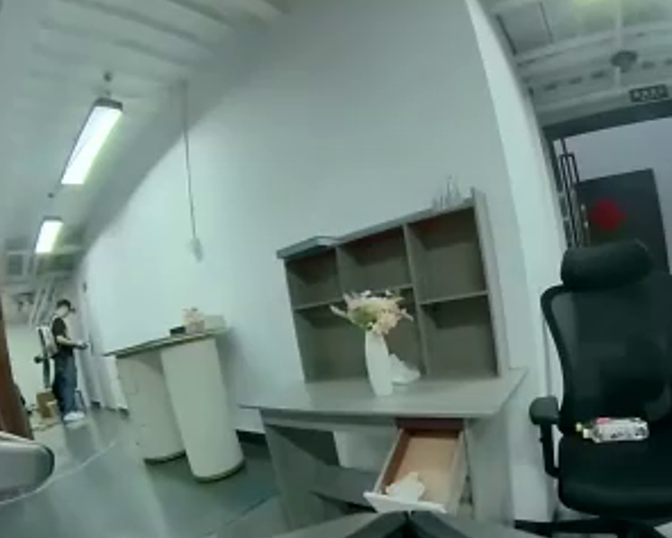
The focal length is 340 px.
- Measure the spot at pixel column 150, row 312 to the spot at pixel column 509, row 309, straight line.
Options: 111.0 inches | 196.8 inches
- 111.0 inches
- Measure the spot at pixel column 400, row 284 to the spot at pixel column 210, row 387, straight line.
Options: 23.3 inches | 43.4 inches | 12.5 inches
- 43.4 inches
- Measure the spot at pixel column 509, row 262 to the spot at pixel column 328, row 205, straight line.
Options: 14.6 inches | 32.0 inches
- 32.0 inches
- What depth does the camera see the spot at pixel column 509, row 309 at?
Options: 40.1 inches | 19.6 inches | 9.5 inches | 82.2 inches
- 40.1 inches
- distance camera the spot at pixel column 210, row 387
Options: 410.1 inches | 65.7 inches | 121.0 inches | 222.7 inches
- 65.7 inches
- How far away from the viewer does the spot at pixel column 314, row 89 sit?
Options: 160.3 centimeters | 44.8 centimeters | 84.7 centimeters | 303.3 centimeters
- 160.3 centimeters
